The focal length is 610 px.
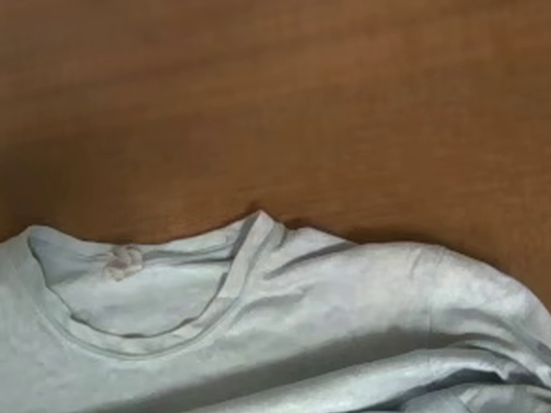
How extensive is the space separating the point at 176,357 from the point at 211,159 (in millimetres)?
141

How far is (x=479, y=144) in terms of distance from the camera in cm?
40.1

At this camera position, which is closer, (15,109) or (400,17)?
(400,17)

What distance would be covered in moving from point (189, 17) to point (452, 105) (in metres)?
0.215

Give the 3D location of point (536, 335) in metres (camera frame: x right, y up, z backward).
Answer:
(0.159, -0.078, -0.350)

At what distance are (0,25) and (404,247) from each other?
0.378 m

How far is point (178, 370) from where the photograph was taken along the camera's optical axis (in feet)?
1.322

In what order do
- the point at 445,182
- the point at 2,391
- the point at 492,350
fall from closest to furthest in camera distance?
1. the point at 492,350
2. the point at 445,182
3. the point at 2,391

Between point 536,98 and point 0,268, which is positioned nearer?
point 536,98

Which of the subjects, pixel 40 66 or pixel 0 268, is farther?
pixel 40 66

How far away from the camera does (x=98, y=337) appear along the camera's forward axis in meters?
0.421

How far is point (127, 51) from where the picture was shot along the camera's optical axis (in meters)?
0.492

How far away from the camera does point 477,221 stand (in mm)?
385

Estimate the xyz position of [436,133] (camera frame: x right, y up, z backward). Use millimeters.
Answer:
(111, 50, -411)

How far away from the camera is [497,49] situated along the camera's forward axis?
41.9 cm

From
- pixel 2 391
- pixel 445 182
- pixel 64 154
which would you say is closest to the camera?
pixel 445 182

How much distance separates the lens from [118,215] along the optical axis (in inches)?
17.73

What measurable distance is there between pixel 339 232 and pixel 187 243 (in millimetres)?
105

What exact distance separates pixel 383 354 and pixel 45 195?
275 millimetres

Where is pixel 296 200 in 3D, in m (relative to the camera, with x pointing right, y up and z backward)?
(0.015, 0.003, -0.421)

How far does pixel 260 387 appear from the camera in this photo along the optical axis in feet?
1.268

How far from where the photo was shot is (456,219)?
0.389 metres

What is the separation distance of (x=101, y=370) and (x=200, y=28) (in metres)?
0.262
